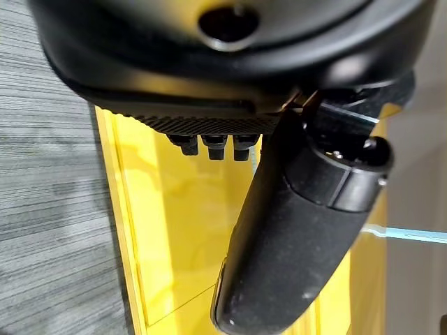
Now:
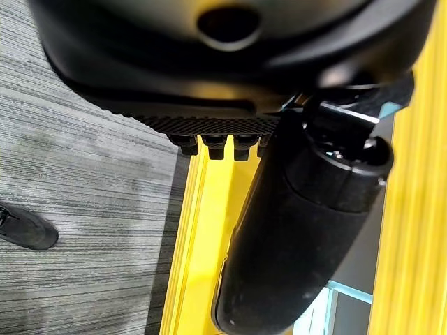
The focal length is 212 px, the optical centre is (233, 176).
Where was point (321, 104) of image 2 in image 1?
on the gripper
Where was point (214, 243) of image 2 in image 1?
[159, 226]
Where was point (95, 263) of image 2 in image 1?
[43, 279]
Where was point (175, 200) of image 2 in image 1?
hidden
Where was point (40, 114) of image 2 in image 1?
out of view
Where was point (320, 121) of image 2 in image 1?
on the gripper
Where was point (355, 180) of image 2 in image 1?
on the gripper
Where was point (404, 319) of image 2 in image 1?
hidden
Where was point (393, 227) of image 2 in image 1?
hidden
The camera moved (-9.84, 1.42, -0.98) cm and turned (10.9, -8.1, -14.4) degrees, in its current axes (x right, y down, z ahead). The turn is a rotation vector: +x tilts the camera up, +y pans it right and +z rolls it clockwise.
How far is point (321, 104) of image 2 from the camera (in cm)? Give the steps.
Same point in image 1: it moves with the camera, so can't triangulate
Depth ≈ 6.1 cm
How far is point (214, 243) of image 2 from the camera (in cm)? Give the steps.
Same point in image 1: (159, 226)
Lens distortion: small
Corrected for the turn = (159, 226) rotated by (-10.9, 8.1, 14.4) degrees = (173, 250)
Shift in x = 173 − 214 = -41 px
Pixels from centre = 173 − 233 = -60 px
Depth = (focal length × move right − pixels from centre × move ahead) / shift = (212 × (-9.84) − (-60) × (-0.98)) / (-41) = (-2086.08 − 58.8) / (-41) = -2144.88 / (-41) = 52.3 cm
